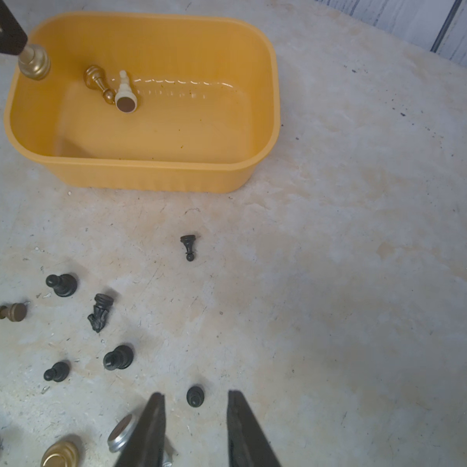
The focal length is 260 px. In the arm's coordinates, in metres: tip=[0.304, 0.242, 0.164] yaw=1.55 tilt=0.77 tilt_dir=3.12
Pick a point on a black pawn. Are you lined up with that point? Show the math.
Black pawn: at (194, 394)
Going straight down, the gripper lands at: (198, 355)
Error right in the picture ≈ -0.003 m
Error up in the picture ≈ -0.028 m
Picture right, in the arm's axes = (cos(yaw), sin(yaw)) = (cos(1.55), sin(1.55)) = (0.021, 1.000)
Picture up, in the arm's axes = (-sin(yaw), cos(yaw)) = (-1.000, 0.021)
Move = error right · picture right + error up · picture up = -0.003 · (0.021, 1.000) + (-0.028) · (-1.000, 0.021) = (0.028, -0.004) m
New position = tip + move = (0.304, 0.242) + (0.028, -0.004) = (0.332, 0.238) m
Length of the move = √(0.028² + (-0.004)²) = 0.028 m
Lined up (within 0.02 m)? 0.028 ≥ 0.02, so no
